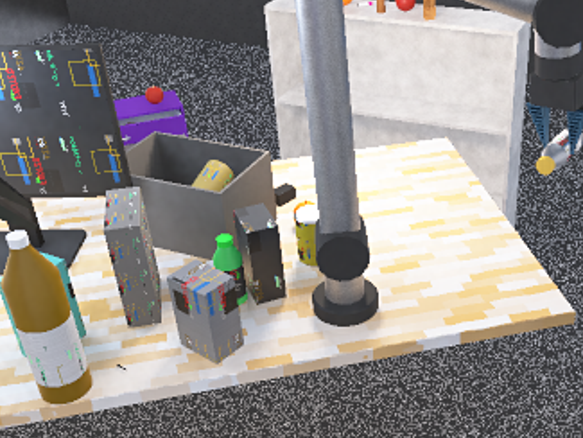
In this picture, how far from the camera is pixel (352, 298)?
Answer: 5.1 ft
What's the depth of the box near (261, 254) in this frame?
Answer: 5.2 ft
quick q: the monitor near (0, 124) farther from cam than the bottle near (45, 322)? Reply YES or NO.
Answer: YES
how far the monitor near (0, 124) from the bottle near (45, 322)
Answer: 1.7 ft
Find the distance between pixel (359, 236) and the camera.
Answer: 4.8 ft
